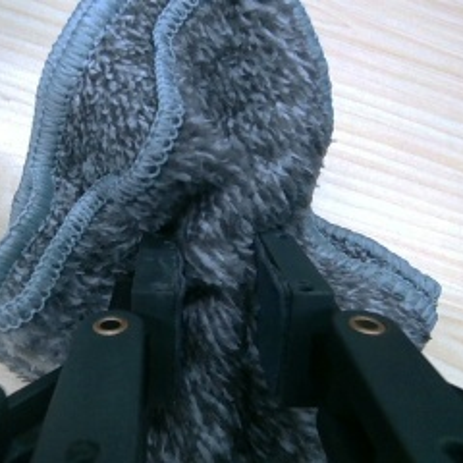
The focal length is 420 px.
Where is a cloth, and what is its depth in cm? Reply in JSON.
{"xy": [203, 145], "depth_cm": 9.1}
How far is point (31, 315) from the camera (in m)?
0.096
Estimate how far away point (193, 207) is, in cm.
9.5
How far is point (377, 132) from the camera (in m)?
0.228
